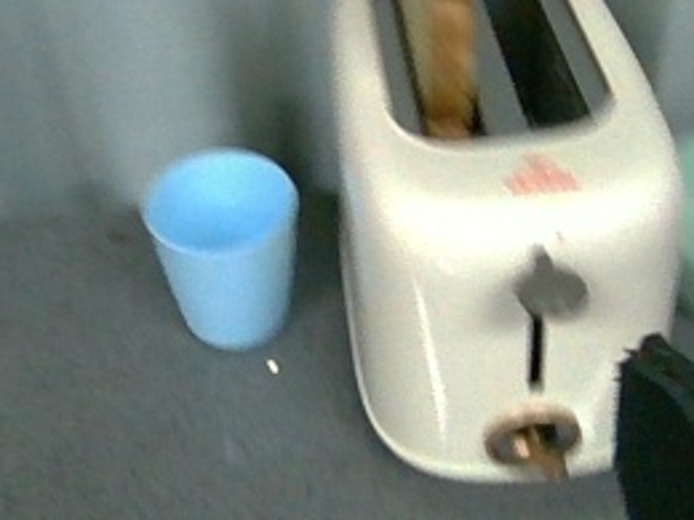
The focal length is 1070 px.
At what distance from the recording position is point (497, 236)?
15.51 inches

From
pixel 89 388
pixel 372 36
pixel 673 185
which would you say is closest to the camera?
pixel 673 185

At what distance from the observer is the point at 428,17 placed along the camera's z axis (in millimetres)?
420

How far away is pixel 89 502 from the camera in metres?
0.51

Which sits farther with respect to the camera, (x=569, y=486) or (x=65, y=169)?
(x=65, y=169)

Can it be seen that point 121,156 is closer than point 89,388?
No

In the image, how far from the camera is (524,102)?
0.50 meters

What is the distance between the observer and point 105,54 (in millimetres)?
581

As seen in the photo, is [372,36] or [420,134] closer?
[420,134]

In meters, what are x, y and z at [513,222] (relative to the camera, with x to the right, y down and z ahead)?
(0.058, -0.014, 0.393)

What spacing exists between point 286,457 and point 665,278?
0.644 ft

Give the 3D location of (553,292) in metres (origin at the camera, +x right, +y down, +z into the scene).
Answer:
(0.071, 0.010, 0.388)

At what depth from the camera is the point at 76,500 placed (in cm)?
50.6

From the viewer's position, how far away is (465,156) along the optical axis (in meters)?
0.41

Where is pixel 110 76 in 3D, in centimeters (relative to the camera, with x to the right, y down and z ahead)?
(-13.5, -10.5, 59.3)

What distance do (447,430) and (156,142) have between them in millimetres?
258

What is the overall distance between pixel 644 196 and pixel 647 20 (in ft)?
0.73

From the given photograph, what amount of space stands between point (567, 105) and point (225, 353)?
222 millimetres

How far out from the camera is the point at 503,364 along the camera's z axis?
0.43m

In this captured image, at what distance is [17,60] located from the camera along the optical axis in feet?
1.97

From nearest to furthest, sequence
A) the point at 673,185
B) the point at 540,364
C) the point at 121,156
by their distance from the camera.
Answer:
the point at 673,185 → the point at 540,364 → the point at 121,156

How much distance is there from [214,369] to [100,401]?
6.1cm
